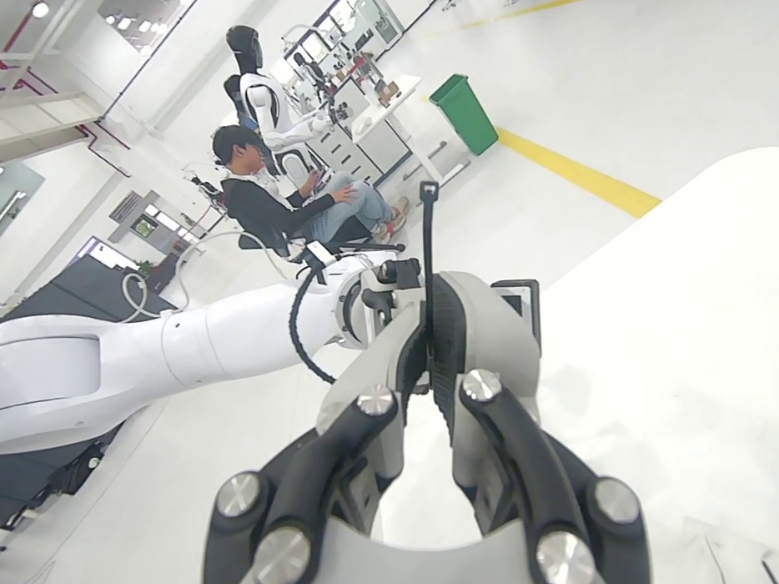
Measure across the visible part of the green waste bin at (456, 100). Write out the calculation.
Physical size ≈ 48.9 cm
Opposite edges: (444, 83), (493, 143)
Size in the image = √((493 - 444)² + (143 - 83)²) = 77 px
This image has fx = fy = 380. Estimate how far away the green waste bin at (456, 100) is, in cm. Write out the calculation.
Depth = focal length × physical size / size in the image = 380 × 48.9 / 77 = 241.3 cm
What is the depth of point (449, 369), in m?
0.114
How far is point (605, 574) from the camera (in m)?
0.061
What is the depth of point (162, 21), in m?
5.151
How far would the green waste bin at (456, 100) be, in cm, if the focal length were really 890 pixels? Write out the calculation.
Depth = focal length × physical size / size in the image = 890 × 48.9 / 77 = 565.2 cm
